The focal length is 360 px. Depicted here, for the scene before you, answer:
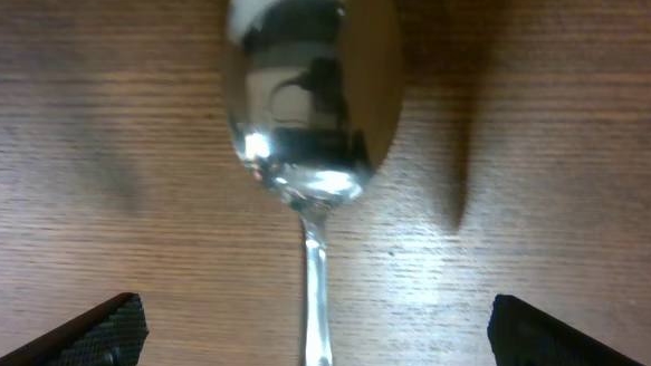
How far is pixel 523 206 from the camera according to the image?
0.108 metres

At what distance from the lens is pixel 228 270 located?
0.124 m

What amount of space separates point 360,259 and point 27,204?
0.360 ft

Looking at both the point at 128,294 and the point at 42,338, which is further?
the point at 128,294

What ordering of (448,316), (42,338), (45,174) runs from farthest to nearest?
1. (448,316)
2. (45,174)
3. (42,338)

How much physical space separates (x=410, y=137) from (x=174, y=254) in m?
0.086

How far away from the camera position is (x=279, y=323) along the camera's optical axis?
0.445 feet

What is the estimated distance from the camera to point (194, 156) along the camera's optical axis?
0.103 meters

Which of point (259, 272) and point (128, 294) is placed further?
point (259, 272)

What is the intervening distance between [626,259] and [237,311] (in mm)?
131

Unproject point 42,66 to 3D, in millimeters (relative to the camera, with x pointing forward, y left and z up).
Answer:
(91, 74, 31)

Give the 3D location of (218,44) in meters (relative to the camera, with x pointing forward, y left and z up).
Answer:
(0.088, 0.026, 0.034)

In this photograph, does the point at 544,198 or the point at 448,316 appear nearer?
the point at 544,198

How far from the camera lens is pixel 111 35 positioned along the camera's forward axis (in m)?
0.087

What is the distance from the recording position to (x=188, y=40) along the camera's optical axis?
0.088 metres

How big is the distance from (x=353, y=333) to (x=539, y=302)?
6.6cm

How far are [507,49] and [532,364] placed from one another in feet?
0.236

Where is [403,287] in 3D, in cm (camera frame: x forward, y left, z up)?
(12.5, -2.7, -3.6)

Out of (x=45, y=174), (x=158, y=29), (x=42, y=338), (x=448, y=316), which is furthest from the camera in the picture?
(x=448, y=316)

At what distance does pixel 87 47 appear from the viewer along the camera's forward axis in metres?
0.089

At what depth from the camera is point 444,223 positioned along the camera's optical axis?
112 millimetres

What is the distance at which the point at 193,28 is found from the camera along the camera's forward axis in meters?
0.086

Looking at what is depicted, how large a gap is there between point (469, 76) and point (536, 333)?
60 mm
